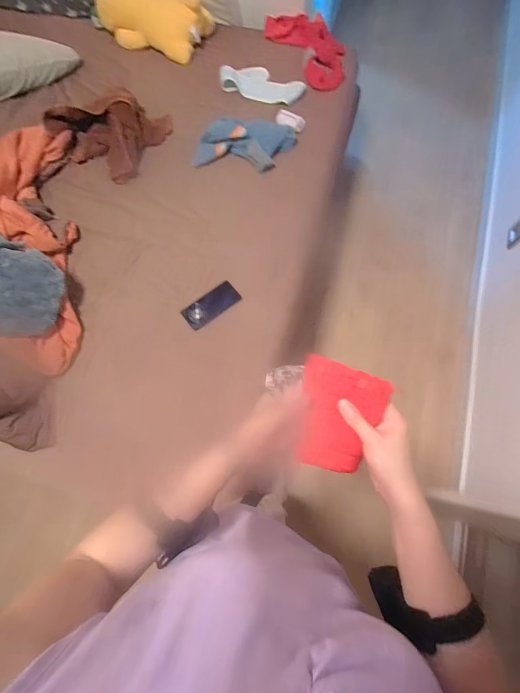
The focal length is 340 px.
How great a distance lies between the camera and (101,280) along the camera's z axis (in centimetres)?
98.4

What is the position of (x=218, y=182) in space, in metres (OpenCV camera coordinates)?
(-0.132, -0.525, 1.082)

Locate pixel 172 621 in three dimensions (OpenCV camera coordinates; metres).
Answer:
(-0.055, 0.173, 0.213)

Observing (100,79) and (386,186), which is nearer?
(100,79)

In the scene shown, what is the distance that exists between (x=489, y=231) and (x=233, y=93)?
1.19 meters

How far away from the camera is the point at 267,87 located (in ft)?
3.87

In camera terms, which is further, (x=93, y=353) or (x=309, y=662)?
(x=93, y=353)

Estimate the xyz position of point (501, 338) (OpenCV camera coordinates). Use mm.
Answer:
(817, -28, 1145)

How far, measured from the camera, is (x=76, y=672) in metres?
0.17

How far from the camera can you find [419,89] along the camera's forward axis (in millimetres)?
2031

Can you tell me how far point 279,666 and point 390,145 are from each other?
232.2cm

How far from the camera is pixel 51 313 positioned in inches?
34.84

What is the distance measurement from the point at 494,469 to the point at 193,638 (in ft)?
3.89

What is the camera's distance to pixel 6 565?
4.213 feet

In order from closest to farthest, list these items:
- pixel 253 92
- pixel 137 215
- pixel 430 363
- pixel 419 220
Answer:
pixel 137 215 → pixel 253 92 → pixel 430 363 → pixel 419 220

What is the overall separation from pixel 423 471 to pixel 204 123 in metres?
1.47

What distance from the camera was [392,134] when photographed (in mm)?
2005

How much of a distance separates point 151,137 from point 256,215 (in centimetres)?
46.4

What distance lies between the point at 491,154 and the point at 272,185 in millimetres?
1294

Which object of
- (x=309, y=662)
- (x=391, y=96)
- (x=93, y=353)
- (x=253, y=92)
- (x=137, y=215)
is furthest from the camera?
(x=391, y=96)

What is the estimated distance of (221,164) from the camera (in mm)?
1092

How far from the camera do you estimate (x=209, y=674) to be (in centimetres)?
18.4

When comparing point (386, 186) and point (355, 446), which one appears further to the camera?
point (386, 186)
